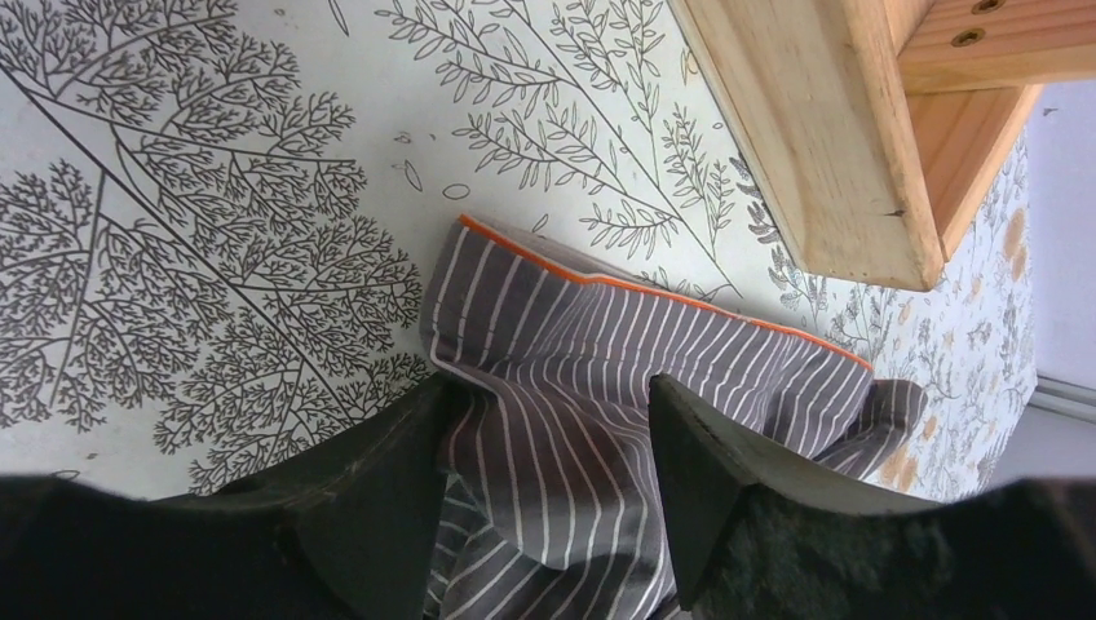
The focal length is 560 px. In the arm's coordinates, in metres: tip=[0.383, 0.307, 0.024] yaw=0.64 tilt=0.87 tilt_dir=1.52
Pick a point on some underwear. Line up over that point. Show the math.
Underwear: pixel (582, 375)
Going straight down, the gripper lands at: (542, 378)
Gap right in the image: about 0.019 m
Gap up in the image: about -0.005 m
Image right, in the arm's axes = (cos(yaw), sin(yaw)) = (cos(0.64), sin(0.64)) = (0.802, 0.597)
Image up, in the arm's axes = (-sin(yaw), cos(yaw)) = (-0.597, 0.802)
Move = gap right * image right + gap up * image up = 0.019 * (0.802, 0.597) + (-0.005) * (-0.597, 0.802) = (0.018, 0.007) m
New position = tip + move = (0.383, 0.307) + (0.018, 0.007) = (0.401, 0.314) m
Distance to move = sqrt(0.018^2 + 0.007^2) = 0.019 m
Lined up already (within 0.02 m)? 0.019 < 0.02, so yes
